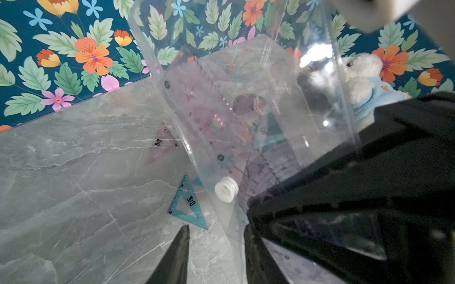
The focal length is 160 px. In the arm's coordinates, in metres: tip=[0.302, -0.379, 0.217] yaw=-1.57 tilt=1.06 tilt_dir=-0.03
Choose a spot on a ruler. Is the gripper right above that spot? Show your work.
Ruler: at (185, 191)
Going straight down, the gripper lands at: (214, 247)
Error right in the picture ≈ -0.057 m
Error up in the picture ≈ 0.087 m
Picture right, in the arm's axes = (cos(yaw), sin(yaw)) = (cos(-1.57), sin(-1.57)) = (0.001, -1.000)
Picture up, in the arm's axes = (-sin(yaw), cos(yaw)) = (1.000, 0.001)
Move = error right × picture right + error up × picture up = -0.057 × (0.001, -1.000) + 0.087 × (1.000, 0.001) = (0.087, 0.057) m
Target = tip + move = (0.302, -0.379) + (0.087, 0.057) = (0.389, -0.322) m
Distance to move = √(0.087² + 0.057²) = 0.104 m
Lined up (within 0.02 m)? 0.104 ≥ 0.02, so no
